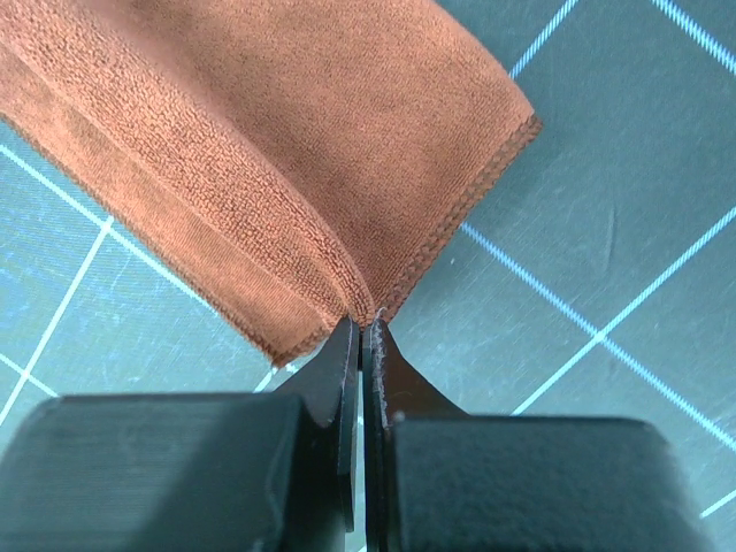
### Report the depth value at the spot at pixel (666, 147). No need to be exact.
0.18 meters

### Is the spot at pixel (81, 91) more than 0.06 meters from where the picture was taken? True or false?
true

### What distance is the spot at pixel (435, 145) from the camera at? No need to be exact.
0.16 meters

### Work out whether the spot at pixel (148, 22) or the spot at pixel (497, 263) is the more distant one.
the spot at pixel (497, 263)

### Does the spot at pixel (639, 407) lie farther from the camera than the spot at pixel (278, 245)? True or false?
true

